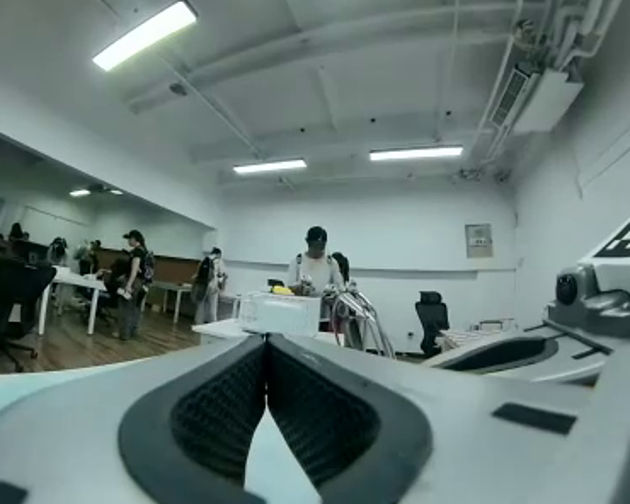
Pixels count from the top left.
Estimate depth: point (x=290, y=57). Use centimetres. I'd say 221.4 cm.
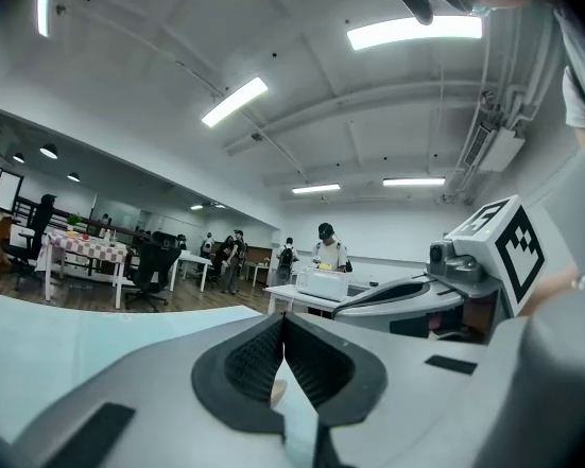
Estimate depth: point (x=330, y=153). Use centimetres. I'd say 325.0 cm.
